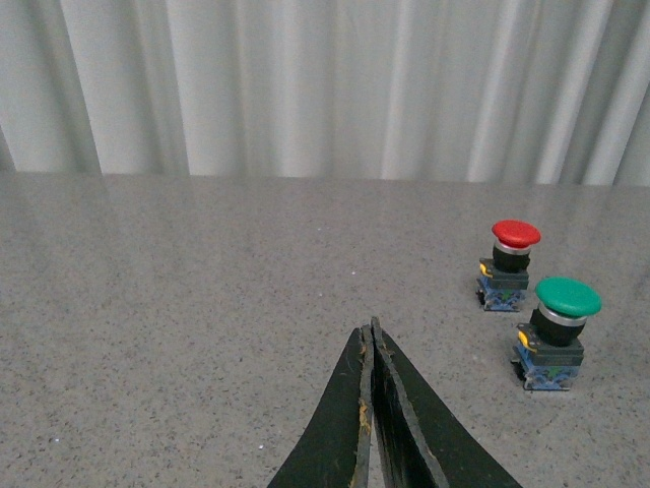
Operator: Give a pixel on a green button, and its distance along the optical axis in centimeters.
Robot: column 559, row 329, 25.6 cm
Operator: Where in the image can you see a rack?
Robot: Not in this picture.
